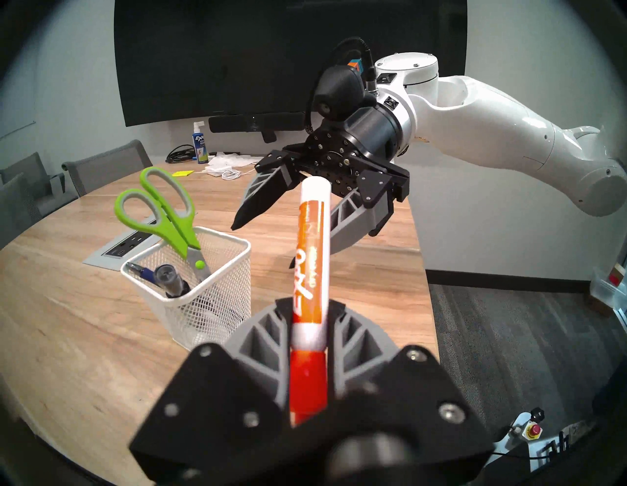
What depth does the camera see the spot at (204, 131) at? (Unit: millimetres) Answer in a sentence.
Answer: From the lens, the spot at (204, 131) is about 1231 mm away.
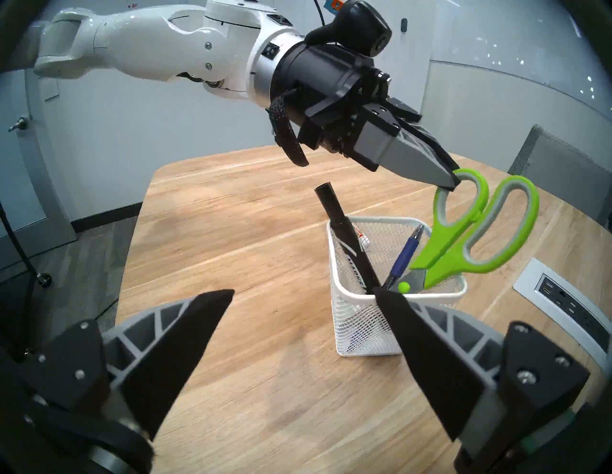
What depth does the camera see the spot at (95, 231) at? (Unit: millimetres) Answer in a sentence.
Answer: From the lens, the spot at (95, 231) is about 1623 mm away.
